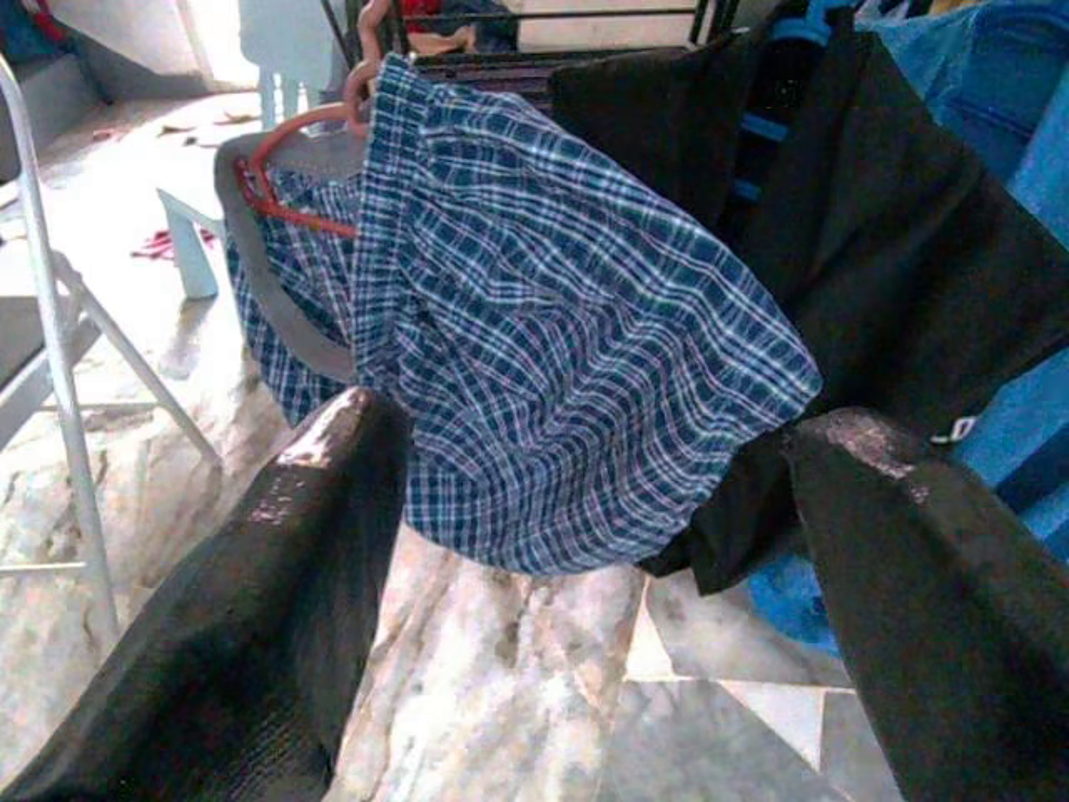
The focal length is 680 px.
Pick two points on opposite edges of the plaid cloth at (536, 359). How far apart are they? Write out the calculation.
Actual size ~ 31.9 cm
Opposite edges: (316, 187), (708, 495)
Apparent size = sqrt((708 - 316)**2 + (495 - 187)**2) = 499 px
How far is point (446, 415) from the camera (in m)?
0.479
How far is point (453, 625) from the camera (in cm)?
95.1
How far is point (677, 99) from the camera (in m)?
0.415
